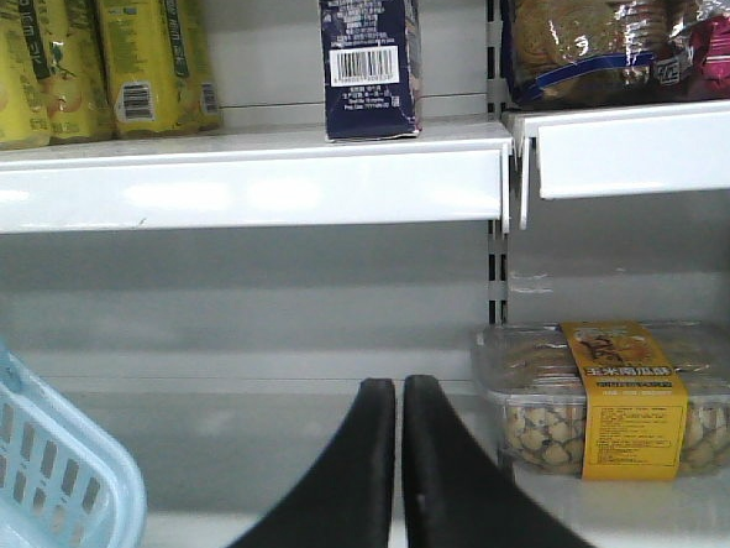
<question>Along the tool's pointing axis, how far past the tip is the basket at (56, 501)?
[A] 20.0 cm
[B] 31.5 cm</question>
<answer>A</answer>
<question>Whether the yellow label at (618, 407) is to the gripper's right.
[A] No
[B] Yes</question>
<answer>B</answer>
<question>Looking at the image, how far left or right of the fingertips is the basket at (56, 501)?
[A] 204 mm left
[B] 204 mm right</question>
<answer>A</answer>
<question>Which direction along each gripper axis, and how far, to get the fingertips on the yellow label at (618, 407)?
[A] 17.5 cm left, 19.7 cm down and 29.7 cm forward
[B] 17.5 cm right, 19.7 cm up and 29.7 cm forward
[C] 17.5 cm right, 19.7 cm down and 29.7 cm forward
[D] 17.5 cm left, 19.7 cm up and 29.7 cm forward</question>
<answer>C</answer>
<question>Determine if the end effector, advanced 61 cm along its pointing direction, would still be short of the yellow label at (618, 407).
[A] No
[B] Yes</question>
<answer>A</answer>
